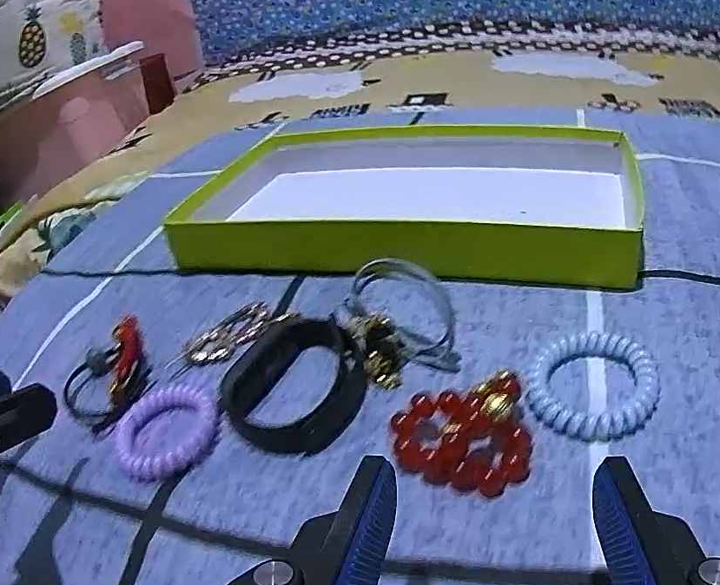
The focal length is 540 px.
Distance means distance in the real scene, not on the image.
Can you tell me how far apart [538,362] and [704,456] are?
75mm

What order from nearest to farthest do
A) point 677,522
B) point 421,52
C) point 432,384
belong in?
1. point 677,522
2. point 432,384
3. point 421,52

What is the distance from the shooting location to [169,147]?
83.2 centimetres

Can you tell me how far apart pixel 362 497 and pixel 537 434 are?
0.331 ft

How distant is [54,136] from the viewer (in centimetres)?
101.7

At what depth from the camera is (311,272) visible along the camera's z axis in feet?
0.974

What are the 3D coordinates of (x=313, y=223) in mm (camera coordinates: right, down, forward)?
(-24, -35, 275)

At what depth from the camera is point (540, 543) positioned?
14.1cm

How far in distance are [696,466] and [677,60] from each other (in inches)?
45.63

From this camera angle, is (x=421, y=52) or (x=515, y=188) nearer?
(x=515, y=188)

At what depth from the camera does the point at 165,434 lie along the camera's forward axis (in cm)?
21.4

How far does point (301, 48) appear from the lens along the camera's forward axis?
140.9cm

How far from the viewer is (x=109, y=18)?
1.457m

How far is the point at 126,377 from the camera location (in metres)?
0.242

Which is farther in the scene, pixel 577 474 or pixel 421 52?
pixel 421 52

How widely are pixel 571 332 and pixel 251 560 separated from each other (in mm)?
158

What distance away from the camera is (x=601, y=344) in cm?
20.3

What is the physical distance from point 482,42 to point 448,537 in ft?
4.207

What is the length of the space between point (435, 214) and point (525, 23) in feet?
4.123

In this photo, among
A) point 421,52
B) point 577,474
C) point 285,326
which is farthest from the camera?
point 421,52

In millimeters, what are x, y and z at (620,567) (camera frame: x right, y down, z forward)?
(46, 51, 81)

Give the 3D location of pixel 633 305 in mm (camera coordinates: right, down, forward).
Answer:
(124, 5, 222)

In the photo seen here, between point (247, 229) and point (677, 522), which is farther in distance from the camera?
point (247, 229)
